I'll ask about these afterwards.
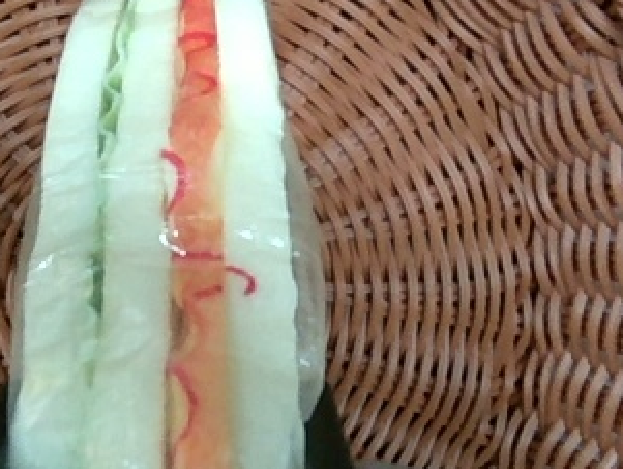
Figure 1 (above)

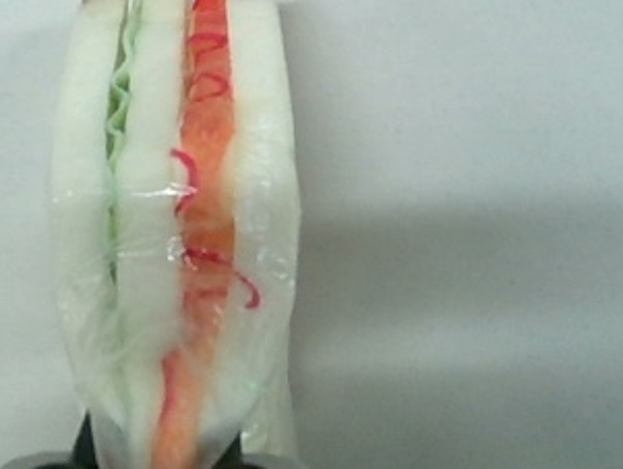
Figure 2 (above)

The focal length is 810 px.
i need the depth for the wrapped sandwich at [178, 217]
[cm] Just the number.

13.3

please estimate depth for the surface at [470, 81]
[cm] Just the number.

23.2

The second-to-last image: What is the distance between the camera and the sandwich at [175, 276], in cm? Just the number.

14.1

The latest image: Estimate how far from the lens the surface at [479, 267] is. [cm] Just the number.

24.2

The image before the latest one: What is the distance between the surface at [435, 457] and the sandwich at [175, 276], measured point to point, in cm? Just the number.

12.8

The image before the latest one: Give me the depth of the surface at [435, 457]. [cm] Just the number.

24.0

